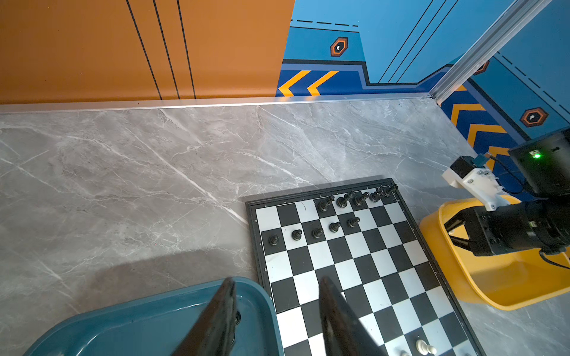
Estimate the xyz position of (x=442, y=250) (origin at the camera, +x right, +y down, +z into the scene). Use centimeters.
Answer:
(28.4, 12.3, 34.5)

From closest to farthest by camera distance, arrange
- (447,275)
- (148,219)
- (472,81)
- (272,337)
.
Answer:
(272,337), (148,219), (447,275), (472,81)

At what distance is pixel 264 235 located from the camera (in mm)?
320

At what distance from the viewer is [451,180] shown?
13.86 inches

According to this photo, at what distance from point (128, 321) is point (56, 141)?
12.48 inches

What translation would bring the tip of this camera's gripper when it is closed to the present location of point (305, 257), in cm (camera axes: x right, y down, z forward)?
(4.3, 7.2, 22.1)

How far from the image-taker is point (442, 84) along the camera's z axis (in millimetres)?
670

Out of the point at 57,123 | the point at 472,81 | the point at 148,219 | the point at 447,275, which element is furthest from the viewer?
the point at 472,81

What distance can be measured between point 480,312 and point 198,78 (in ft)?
2.263

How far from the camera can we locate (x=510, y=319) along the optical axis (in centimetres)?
35.6

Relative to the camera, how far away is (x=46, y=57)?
0.341 metres

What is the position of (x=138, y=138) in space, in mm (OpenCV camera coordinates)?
(-266, -64, 380)

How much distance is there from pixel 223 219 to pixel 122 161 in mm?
204

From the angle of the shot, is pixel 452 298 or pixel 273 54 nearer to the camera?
pixel 452 298

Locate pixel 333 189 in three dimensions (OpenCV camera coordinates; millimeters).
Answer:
(108, 26, 389)

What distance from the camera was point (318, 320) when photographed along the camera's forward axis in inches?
10.99

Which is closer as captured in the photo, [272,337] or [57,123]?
[272,337]

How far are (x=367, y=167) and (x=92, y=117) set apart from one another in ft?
1.883

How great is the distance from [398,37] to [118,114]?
2.149 ft

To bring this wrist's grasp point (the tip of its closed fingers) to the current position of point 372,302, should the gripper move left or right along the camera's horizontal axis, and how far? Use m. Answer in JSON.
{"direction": "right", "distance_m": 0.145}

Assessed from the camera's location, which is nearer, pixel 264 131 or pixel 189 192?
pixel 189 192

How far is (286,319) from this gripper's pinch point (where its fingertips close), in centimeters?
22.4

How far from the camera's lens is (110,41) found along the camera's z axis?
13.66 inches

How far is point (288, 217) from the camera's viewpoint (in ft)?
1.123

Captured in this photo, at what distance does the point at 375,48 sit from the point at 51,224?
2.337 ft

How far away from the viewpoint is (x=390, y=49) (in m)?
0.519

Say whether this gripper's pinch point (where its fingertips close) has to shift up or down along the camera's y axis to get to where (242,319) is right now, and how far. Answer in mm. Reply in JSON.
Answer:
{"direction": "down", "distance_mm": 136}
